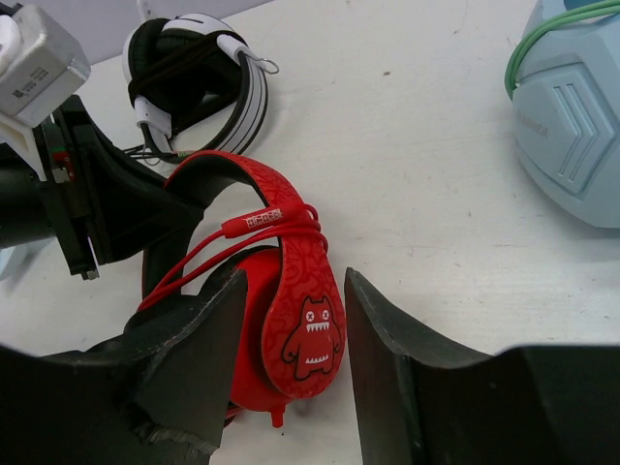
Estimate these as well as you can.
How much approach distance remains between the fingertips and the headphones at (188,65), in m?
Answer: 0.298 m
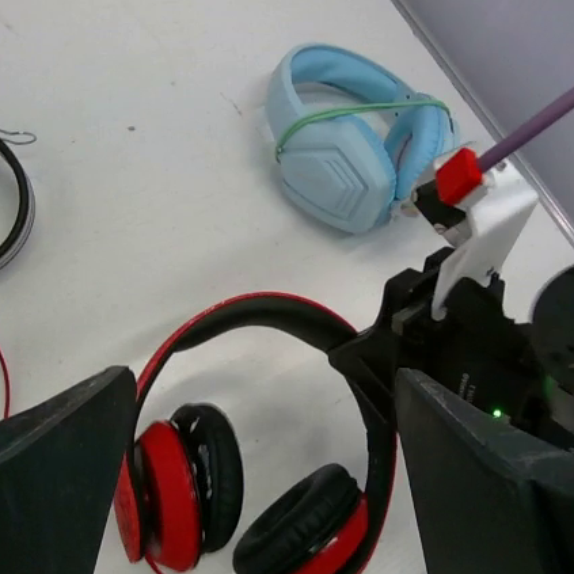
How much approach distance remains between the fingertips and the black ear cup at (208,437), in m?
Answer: 0.056 m
